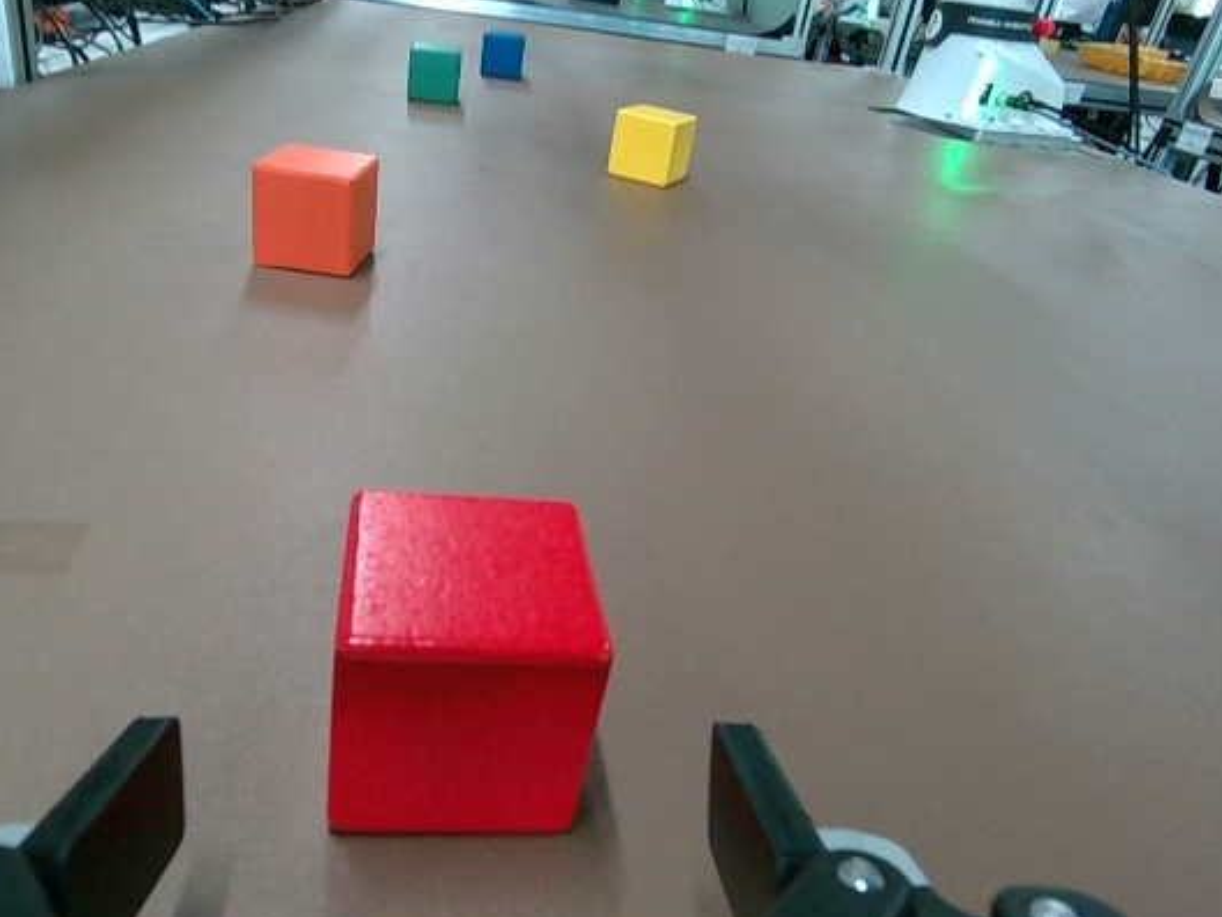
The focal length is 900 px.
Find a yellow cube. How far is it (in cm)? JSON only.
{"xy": [649, 144], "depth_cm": 67.4}
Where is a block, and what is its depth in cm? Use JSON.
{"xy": [475, 637], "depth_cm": 15.7}
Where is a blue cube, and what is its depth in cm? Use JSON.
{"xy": [501, 45], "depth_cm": 107.9}
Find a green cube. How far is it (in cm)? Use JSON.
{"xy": [433, 63], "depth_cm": 87.3}
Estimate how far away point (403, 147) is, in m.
0.702
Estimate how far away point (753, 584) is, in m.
0.257
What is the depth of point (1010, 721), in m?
0.219
